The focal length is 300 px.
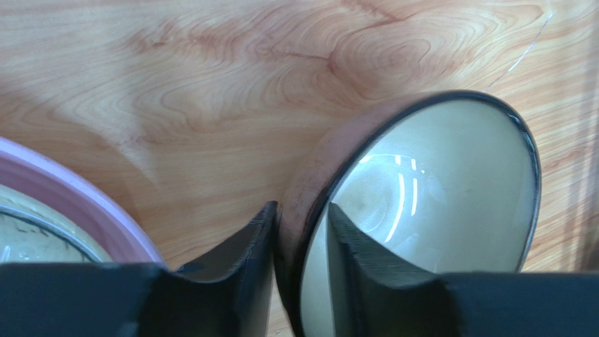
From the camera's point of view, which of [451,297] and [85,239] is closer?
[451,297]

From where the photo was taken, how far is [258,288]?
3.04 inches

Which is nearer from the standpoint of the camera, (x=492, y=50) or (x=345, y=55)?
(x=345, y=55)

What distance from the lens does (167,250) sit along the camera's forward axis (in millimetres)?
152

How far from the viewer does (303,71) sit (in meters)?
0.149

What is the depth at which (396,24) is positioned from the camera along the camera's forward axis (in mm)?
159

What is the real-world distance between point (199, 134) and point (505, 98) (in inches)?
7.68

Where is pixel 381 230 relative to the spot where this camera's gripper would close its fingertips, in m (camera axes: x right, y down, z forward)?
(0.047, 0.017, 0.032)

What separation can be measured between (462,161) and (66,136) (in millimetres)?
185

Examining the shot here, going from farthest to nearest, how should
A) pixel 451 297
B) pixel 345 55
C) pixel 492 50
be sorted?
pixel 492 50, pixel 345 55, pixel 451 297

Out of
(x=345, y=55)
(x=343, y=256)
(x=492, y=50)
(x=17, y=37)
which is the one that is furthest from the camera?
(x=492, y=50)

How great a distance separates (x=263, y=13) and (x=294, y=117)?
0.161 ft

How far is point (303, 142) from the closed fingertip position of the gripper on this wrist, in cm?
3.6

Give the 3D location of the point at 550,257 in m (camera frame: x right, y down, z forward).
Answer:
(0.230, 0.080, 0.280)

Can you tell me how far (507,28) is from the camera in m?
0.185

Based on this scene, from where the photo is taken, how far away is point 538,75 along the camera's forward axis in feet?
0.675

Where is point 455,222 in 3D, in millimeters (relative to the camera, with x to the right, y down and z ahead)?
(87, 29, 173)

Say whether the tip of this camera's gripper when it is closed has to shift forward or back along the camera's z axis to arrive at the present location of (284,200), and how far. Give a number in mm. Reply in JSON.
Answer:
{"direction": "back", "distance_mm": 21}

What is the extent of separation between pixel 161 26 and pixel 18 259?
0.358 feet

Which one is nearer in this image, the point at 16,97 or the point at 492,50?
the point at 16,97

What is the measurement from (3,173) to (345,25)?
0.487 ft

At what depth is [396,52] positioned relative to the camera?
0.537ft

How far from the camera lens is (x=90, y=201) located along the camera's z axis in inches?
4.27

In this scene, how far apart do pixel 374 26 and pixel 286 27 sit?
4.7 centimetres

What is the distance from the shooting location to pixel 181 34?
12.7 centimetres

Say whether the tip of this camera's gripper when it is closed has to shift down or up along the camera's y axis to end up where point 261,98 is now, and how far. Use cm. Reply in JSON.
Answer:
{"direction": "up", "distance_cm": 5.4}

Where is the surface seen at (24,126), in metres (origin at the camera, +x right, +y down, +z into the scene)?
(-0.109, -0.017, 0.117)
